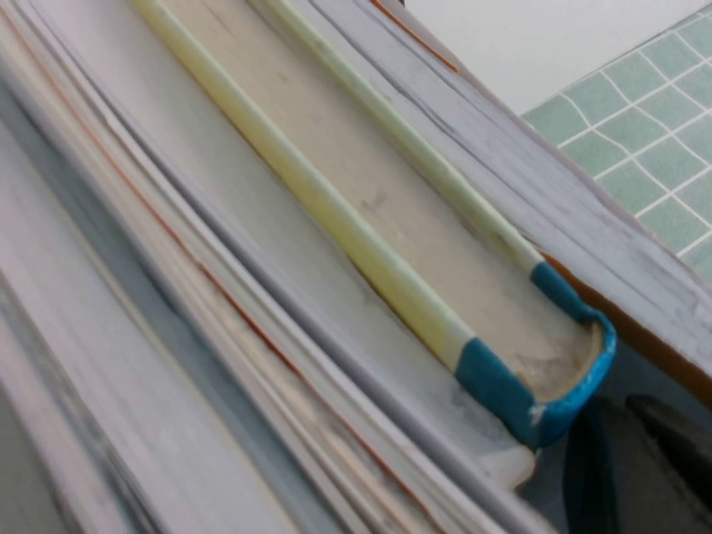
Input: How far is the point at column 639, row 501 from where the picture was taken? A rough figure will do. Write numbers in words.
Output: Eight centimetres.
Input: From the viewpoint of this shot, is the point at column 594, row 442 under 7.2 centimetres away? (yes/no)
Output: No.
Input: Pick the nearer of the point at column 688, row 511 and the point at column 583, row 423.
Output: The point at column 688, row 511.
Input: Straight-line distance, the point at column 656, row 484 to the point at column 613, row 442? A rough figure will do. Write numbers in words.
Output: One centimetre.
